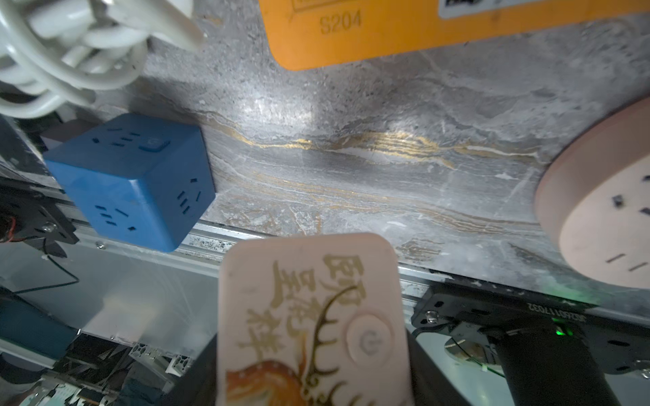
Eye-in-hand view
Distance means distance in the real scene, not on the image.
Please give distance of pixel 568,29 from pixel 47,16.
I get 7.9in.
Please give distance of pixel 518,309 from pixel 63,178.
I get 13.1in.
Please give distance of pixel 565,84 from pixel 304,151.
I get 5.2in.
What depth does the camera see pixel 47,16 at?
3.2in from the camera.
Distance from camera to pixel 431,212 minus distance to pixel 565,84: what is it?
It's 2.3in farther away.
